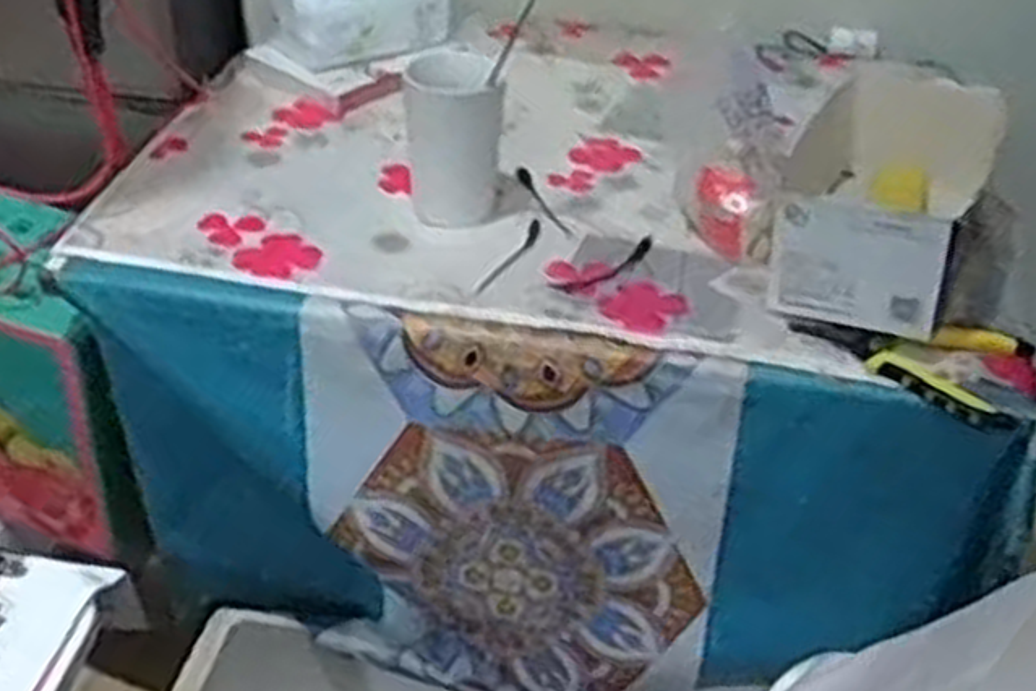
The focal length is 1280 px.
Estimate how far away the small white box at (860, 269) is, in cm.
90.3
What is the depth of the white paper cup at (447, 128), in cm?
102.3
